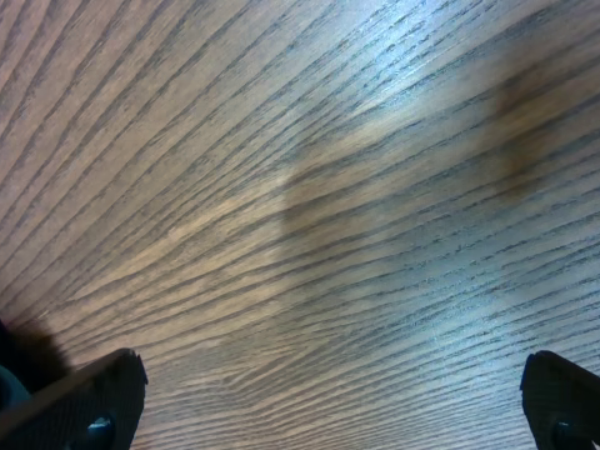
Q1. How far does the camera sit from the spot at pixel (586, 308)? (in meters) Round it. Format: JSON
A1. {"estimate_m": 0.13}

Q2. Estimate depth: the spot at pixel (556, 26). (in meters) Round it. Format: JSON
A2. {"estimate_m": 0.10}

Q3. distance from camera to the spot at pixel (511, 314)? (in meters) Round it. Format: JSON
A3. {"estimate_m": 0.14}

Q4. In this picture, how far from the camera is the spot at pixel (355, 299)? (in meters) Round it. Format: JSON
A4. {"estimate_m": 0.16}

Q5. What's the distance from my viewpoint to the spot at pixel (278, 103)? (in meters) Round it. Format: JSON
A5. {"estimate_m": 0.14}

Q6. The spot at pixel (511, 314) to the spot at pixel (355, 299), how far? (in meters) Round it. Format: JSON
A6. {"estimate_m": 0.06}

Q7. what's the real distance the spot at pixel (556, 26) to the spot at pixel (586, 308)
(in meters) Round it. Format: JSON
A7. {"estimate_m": 0.09}

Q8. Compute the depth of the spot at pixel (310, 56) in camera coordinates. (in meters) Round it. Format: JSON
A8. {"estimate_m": 0.13}

